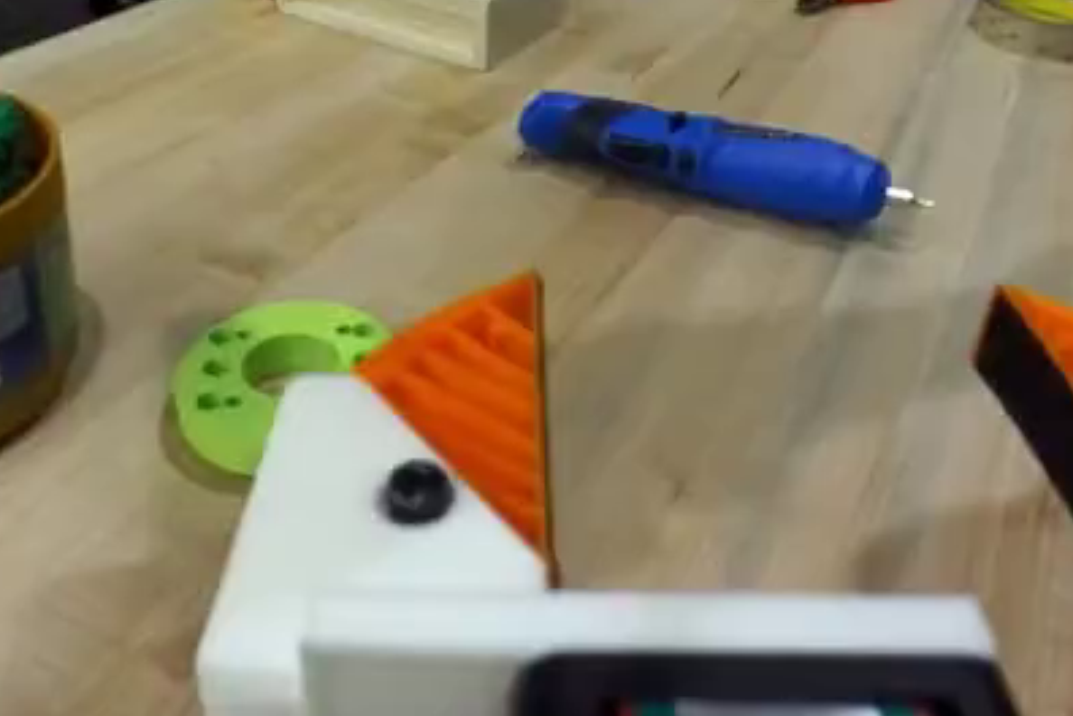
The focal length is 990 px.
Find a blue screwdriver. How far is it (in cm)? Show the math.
Position in the image: (789, 174)
Opposite edges: (522, 124), (930, 201)
Apparent size = sqrt((930 - 522)^2 + (201 - 124)^2) = 415 px
Real size ≈ 23.7 cm
Distance = focal length * real size / apparent size = 990 * 23.7 / 415 = 56.5 cm
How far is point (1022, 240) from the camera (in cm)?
54.1
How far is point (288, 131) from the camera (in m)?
0.59
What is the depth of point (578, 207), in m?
0.54
